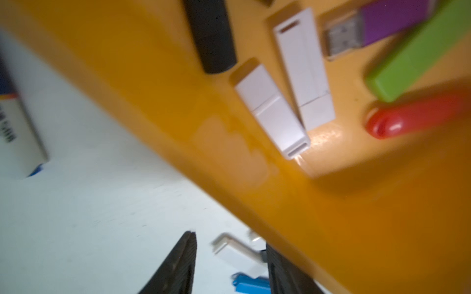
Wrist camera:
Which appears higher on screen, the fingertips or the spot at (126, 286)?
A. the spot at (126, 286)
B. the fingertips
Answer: B.
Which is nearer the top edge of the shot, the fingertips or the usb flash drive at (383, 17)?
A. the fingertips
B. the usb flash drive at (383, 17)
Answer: B.
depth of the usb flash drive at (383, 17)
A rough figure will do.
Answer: 3 inches
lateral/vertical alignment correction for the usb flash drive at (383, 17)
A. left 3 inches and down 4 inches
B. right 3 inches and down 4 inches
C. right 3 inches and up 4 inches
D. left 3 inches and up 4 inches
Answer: C.
